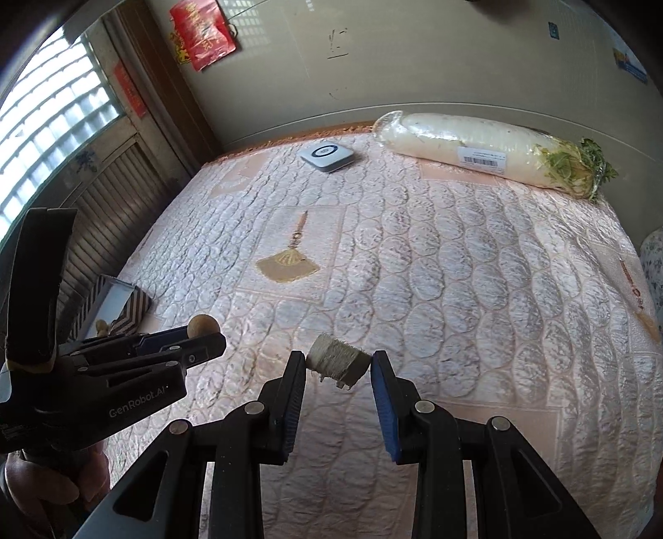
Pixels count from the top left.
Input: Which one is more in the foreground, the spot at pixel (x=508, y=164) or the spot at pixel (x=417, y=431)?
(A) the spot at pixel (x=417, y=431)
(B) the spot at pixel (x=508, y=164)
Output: A
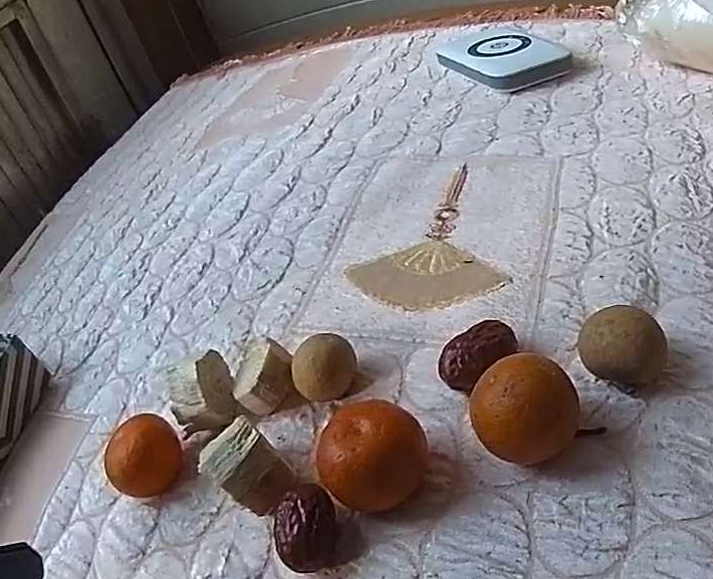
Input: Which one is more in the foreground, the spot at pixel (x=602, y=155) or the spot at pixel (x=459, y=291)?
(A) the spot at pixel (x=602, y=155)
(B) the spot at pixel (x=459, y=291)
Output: B
